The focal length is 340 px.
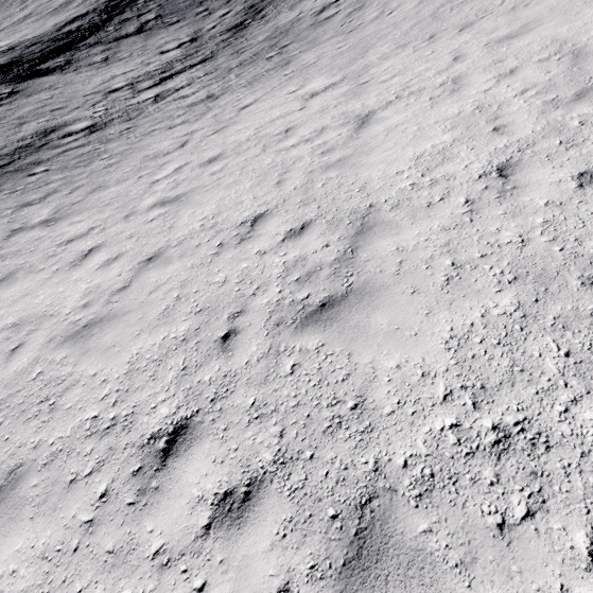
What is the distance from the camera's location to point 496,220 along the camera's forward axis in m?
4.64

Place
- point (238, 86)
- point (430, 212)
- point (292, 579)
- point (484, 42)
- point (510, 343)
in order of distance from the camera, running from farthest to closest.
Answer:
point (238, 86) > point (484, 42) > point (430, 212) > point (510, 343) > point (292, 579)

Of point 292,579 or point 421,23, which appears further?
point 421,23

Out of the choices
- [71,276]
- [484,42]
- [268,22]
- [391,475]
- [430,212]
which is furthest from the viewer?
[268,22]

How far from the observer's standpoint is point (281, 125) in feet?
32.3

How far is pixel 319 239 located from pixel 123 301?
3572 mm

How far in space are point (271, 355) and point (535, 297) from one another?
294cm

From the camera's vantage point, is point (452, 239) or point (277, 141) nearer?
point (452, 239)

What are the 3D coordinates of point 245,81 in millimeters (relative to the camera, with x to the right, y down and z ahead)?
(-2164, -8982, 14438)

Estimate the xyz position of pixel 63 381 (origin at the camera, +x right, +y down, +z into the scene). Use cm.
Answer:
(-341, 124, 478)

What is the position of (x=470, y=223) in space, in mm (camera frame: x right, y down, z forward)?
(2362, -991, 4763)

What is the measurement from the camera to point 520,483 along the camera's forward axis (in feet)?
8.48

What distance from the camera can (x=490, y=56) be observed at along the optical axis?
834 centimetres

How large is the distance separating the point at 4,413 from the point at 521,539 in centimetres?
615

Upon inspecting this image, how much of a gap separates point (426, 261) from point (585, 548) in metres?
3.11

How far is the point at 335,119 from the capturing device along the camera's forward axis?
8.99 meters

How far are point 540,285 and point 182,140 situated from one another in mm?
11590

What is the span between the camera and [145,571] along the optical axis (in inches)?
110

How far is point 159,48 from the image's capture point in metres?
21.0

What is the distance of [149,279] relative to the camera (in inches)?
241

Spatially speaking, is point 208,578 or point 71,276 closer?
point 208,578

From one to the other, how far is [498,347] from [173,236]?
20.1 ft

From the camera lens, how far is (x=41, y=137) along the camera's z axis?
51.9 feet
